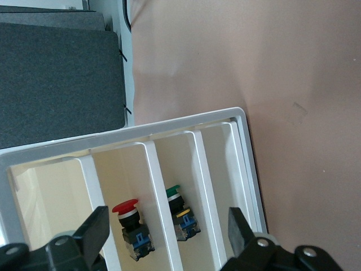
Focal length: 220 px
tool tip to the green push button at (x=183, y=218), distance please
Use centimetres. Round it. ~16 centimetres
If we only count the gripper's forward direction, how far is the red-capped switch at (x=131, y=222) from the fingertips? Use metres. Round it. ~0.14 metres
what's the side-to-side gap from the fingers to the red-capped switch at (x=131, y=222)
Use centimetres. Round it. Left: 6 centimetres
